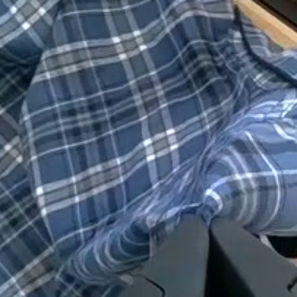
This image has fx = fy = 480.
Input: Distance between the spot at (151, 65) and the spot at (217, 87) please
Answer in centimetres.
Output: approximately 6.0 centimetres
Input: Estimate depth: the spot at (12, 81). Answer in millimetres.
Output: approximately 423 millimetres
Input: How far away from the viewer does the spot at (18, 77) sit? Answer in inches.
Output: approximately 16.6 inches
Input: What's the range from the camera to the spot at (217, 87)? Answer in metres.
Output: approximately 0.377 metres
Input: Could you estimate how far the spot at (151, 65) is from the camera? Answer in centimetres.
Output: approximately 39.7 centimetres
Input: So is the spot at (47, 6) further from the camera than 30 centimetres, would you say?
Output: yes
